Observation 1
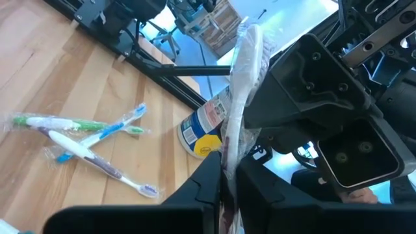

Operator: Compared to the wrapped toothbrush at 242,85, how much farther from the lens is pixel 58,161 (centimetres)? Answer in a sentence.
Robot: Pixel 58,161 is farther by 16.3 centimetres.
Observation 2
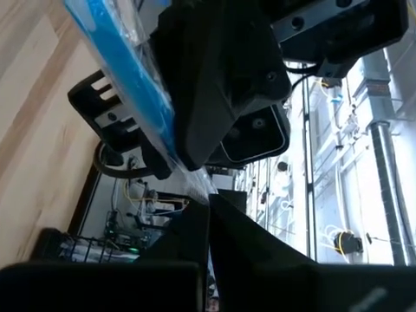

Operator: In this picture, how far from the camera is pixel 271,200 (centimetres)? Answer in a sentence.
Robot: That's 464.1 centimetres.
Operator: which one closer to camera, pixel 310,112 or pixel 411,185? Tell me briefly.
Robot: Pixel 411,185, I think.
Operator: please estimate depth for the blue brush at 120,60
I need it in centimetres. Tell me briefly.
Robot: Roughly 8.1 centimetres.
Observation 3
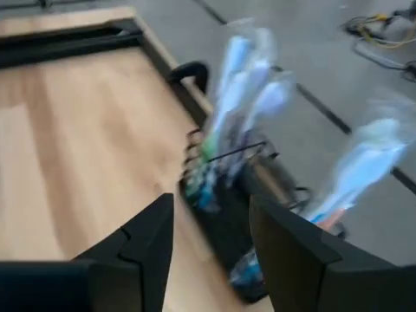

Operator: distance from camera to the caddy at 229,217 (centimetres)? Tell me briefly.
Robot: 32.6 centimetres, roughly.
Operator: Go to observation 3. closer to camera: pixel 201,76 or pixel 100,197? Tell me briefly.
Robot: Closer: pixel 100,197
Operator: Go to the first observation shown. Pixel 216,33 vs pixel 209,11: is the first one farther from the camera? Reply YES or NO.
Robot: YES
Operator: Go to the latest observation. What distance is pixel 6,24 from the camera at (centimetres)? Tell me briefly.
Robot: Approximately 53.0 centimetres.
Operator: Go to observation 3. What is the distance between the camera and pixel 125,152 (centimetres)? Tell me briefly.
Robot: 38.0 centimetres or so.
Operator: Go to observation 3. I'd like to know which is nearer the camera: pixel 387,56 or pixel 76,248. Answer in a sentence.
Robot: Pixel 76,248 is in front.
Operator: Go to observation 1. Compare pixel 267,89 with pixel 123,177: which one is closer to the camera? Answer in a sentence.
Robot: That's pixel 267,89.
